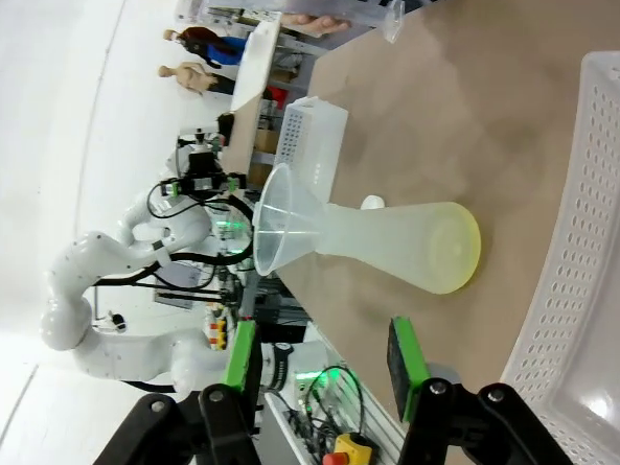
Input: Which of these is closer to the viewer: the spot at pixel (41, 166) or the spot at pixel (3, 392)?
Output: spot at pixel (3, 392)
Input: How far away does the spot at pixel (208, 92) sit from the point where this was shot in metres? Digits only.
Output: 3.86
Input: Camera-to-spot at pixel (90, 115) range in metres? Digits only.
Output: 3.52
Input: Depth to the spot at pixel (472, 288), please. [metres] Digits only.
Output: 0.38
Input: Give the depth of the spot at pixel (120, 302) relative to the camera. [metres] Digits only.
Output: 3.05
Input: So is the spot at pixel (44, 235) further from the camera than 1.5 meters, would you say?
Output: yep
